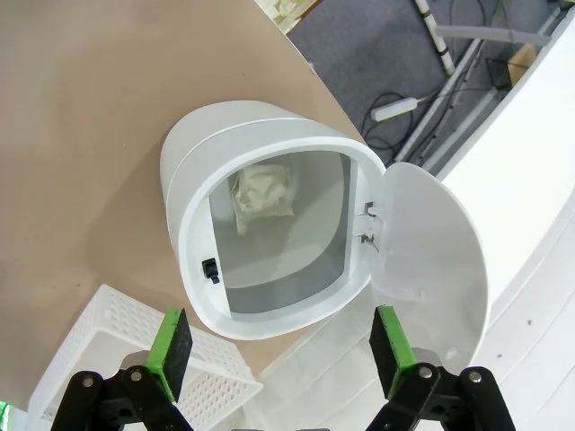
(1) Of pixel (438, 275) and pixel (176, 109), is the latter farther from the camera? Return a boolean.
Solution: True
(2) Verify: pixel (292, 62) has smaller depth from the camera than pixel (429, 88). Return a boolean.
Solution: True
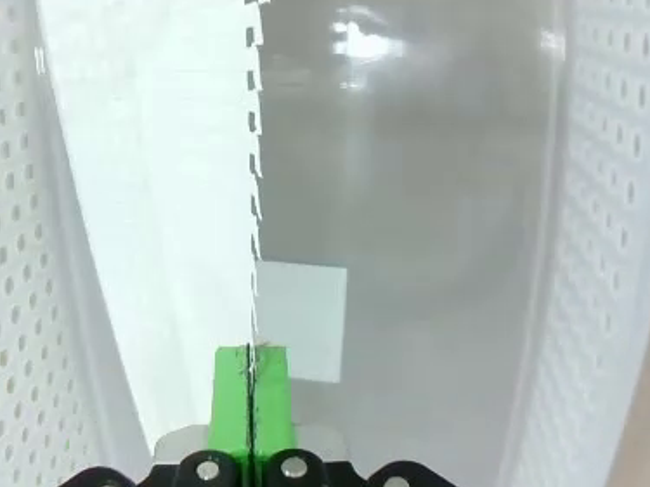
(3) Of pixel (623, 23) and pixel (548, 245), is the latter farther from the camera? Return a boolean.
Solution: True
(4) Verify: pixel (571, 189) has smaller depth from the camera than pixel (482, 385). Return a boolean.
Solution: True
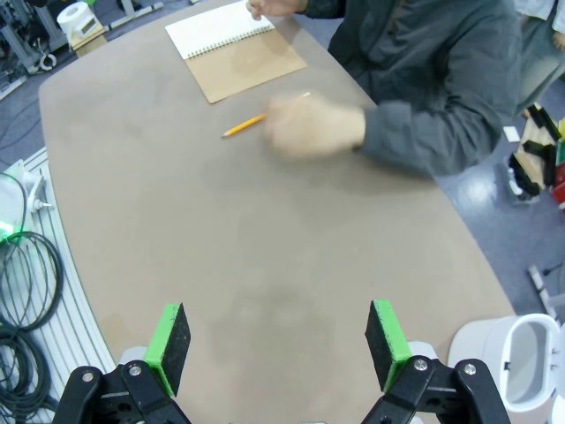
(5) Of pixel (541, 179) and pixel (398, 248), is the latter farther from the camera? Return a boolean.
Solution: False
(6) Verify: pixel (448, 300) has smaller depth from the camera than pixel (377, 64). Return a boolean.
Solution: True
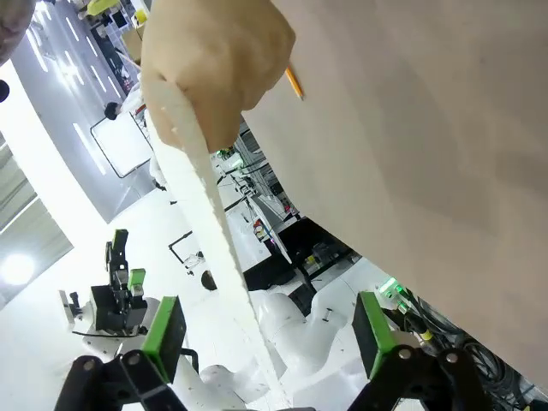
(7) Of pixel (377, 145) and pixel (43, 136), is the latter farther from the camera? Return a boolean.
Solution: True
(8) Verify: pixel (519, 316) has smaller depth from the camera than pixel (290, 63). Return a boolean.
Solution: True
